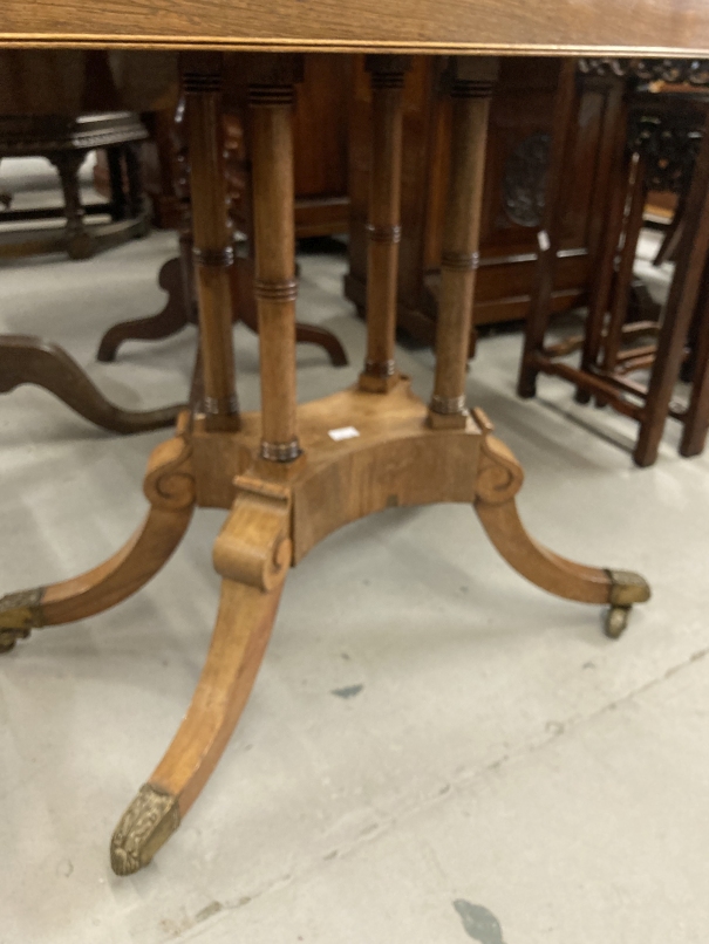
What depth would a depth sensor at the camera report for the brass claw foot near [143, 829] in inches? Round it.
43 inches

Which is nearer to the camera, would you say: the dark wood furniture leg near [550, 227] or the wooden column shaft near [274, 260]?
the wooden column shaft

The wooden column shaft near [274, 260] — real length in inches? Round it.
14 inches

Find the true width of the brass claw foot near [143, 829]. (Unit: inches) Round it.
2 inches

